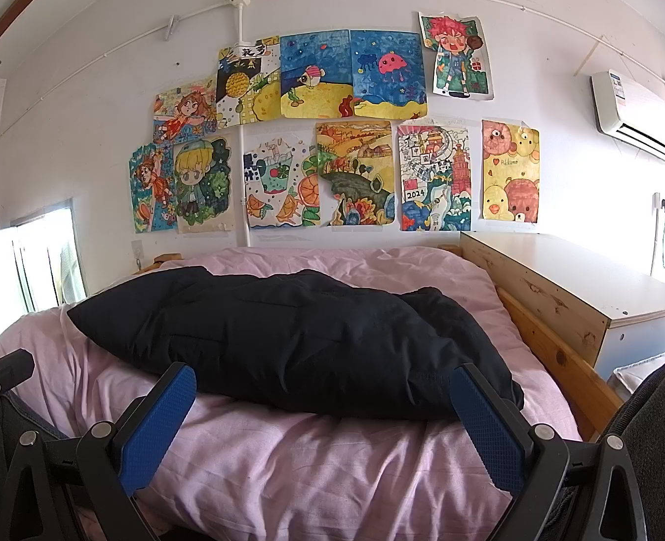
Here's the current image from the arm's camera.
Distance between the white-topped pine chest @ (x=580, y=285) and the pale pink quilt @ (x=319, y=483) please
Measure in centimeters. I get 55.3 cm.
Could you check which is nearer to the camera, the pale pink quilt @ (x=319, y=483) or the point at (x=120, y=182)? The pale pink quilt @ (x=319, y=483) is closer to the camera.
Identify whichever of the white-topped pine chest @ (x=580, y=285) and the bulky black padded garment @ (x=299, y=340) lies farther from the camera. The white-topped pine chest is further.
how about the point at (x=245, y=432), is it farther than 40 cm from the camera No
